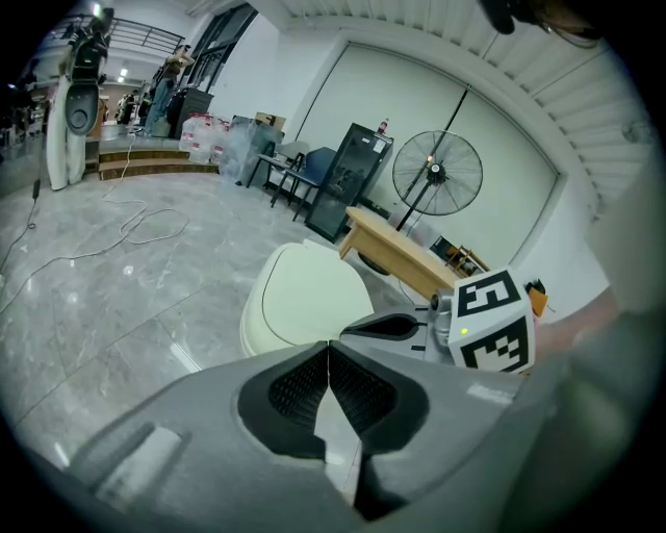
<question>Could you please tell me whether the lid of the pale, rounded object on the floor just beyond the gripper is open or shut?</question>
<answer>It is shut.</answer>
<question>What is the range offset of the spot at pixel column 366, row 269 behind the spot at pixel column 273, row 261?</question>
<answer>46.0 inches</answer>
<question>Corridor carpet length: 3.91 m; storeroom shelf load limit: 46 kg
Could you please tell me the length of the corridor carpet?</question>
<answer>3.91 m</answer>
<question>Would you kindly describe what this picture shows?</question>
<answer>It is a fisheye view from behind a gripper in a bright room with a shiny grey tiled floor, showing a pale lidded object, a wooden table, chairs and a large fan, with a marker-covered cube on another gripper to the right.</answer>
<question>At what distance from the camera does the pedestal fan at column 436, row 173 appear?</question>
<answer>43.1 inches</answer>
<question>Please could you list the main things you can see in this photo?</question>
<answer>I can see gripper jaws, a cube with black and white markers, a pale lidded object, a wooden table, a large fan, chairs, a dark cabinet, clear plastic containers and a white cable on the floor.</answer>
<question>How much distance separates the camera from the spot at pixel column 280, row 294?</question>
<answer>8.6 inches</answer>
<question>The spot at pixel column 281, row 318 closer than 4.1 inches to the lens?</question>
<answer>no</answer>
